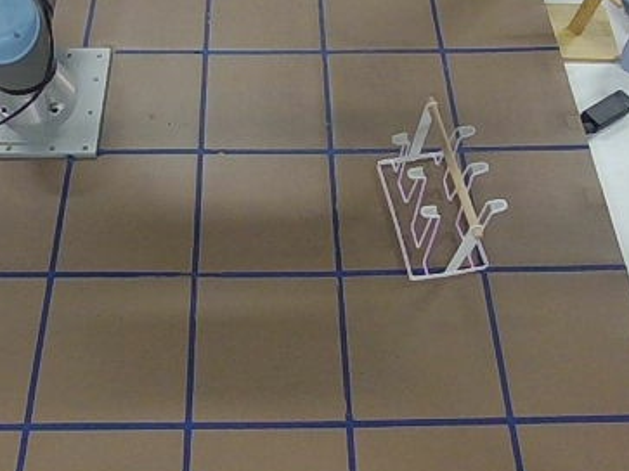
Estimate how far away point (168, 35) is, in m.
1.322
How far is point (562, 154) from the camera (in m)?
1.169
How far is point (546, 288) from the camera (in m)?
1.044
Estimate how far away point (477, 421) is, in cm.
94.5
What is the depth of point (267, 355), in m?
0.998
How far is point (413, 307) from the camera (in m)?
1.031
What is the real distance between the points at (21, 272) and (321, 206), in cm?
52.1
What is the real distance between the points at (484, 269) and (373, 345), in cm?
23.3
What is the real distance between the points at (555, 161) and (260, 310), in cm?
60.4
